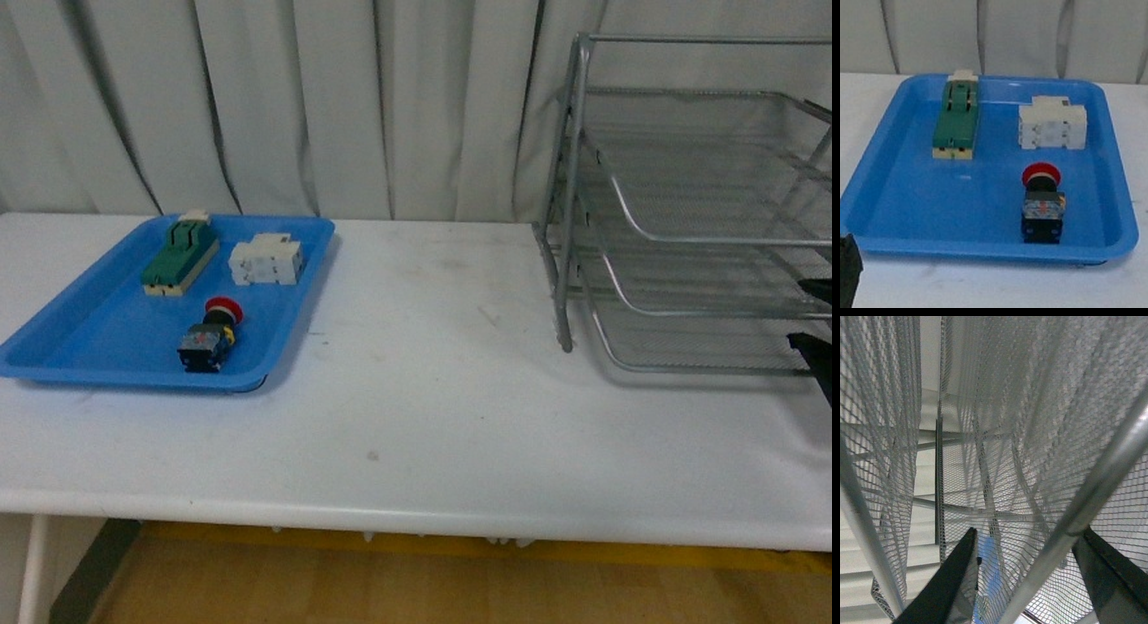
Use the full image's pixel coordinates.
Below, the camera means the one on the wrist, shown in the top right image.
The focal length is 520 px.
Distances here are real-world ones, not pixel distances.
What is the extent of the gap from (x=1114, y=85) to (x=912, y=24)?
11.74 inches

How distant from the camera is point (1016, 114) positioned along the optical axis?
672mm

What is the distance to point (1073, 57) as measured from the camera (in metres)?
0.708

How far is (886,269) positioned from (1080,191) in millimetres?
210

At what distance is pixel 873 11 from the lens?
68.8 centimetres

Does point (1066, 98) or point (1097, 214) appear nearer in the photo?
point (1097, 214)

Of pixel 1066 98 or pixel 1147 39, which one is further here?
pixel 1147 39

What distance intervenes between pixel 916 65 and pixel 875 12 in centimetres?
9.3

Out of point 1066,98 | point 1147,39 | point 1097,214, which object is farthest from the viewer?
point 1147,39

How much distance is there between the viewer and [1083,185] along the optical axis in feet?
1.787

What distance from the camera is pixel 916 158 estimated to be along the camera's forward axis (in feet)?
1.925

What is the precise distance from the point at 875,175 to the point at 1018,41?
0.292m

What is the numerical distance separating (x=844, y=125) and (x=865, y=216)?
0.629ft

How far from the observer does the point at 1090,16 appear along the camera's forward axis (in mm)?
666

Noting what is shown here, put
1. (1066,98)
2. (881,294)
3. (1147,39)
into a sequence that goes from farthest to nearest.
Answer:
(1147,39) > (1066,98) > (881,294)

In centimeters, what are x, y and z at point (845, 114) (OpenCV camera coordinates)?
(-18.8, -5.1, 66.8)

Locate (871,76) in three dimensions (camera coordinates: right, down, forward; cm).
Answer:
(-17.7, -11.3, 76.1)

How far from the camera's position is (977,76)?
666mm

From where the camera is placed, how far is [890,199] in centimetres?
52.6

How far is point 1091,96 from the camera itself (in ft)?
2.159

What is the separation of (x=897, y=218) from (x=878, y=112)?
0.698 ft

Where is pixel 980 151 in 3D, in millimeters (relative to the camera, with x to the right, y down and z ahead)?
(-15, -3, 598)
